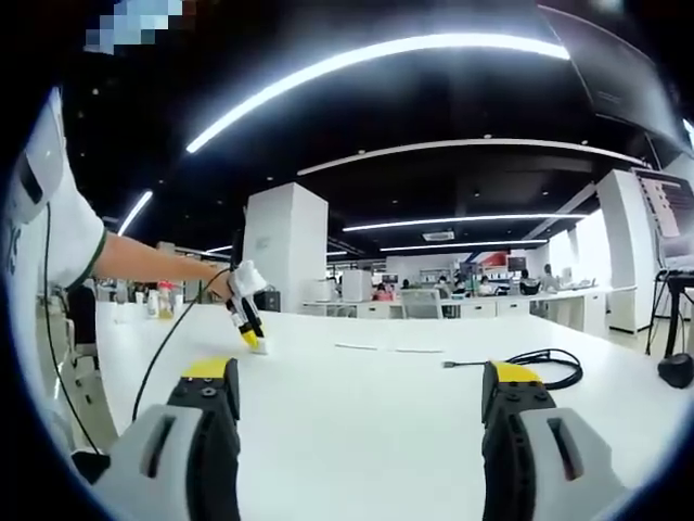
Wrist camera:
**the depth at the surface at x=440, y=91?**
1.76 m

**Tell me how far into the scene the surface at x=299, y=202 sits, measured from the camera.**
3.51 m

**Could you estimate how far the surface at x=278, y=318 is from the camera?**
1.16 m

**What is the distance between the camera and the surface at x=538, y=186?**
3.13 m

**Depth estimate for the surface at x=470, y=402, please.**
0.24 m

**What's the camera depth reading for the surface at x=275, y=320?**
1.06 m

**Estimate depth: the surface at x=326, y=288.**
3.16 m

